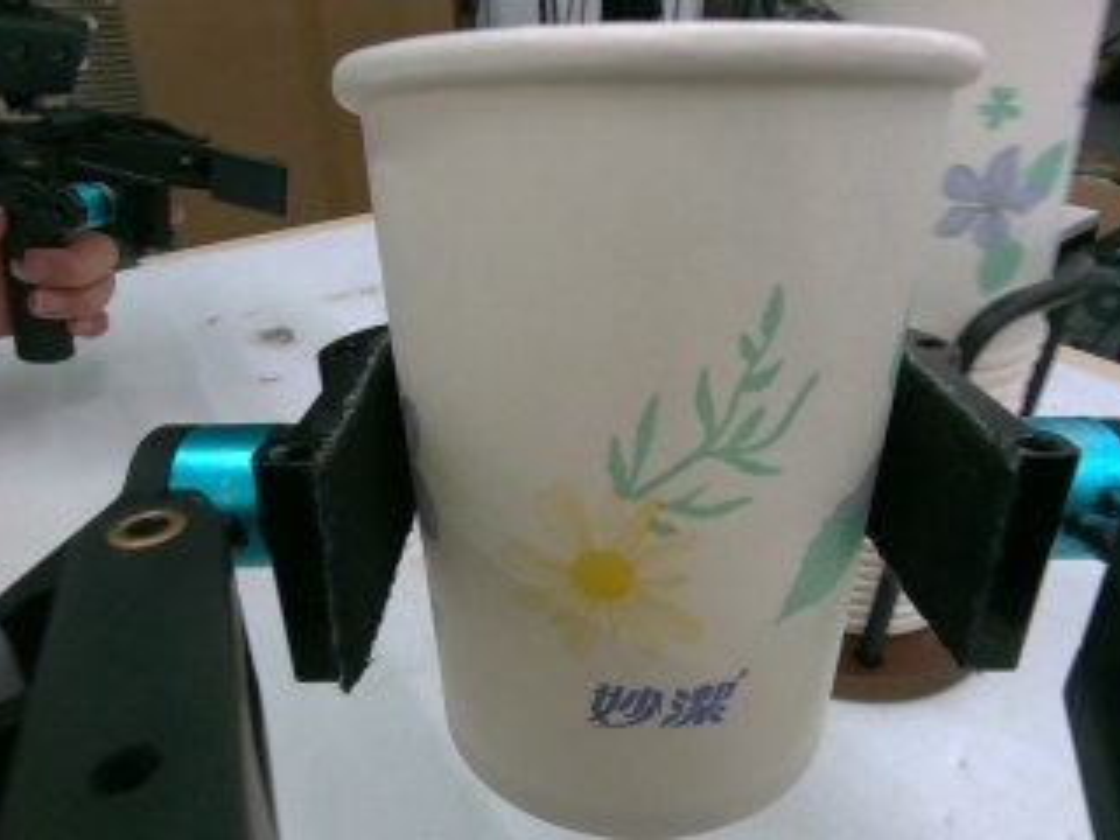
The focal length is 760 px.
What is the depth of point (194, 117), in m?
1.73
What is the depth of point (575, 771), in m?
0.08
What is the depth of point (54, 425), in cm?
36.4
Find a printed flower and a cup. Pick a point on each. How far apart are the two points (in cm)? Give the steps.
Printed flower: at (600, 582), depth ≈ 7.7 cm
Cup: at (649, 183), depth ≈ 6.2 cm
Offset across the image ≈ 3.6 cm
Depth offset = 7.7 − 6.2 = 1.5 cm
Distance = √(offset across the image² + depth offset²) = √(3.6² + 1.5²) = 3.9 cm
